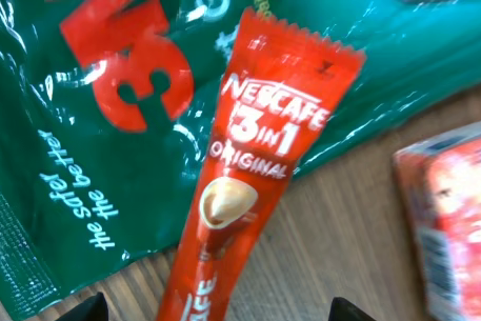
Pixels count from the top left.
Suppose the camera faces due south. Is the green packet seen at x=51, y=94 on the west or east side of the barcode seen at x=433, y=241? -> East.
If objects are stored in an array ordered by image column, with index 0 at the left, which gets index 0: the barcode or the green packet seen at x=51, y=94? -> The green packet.
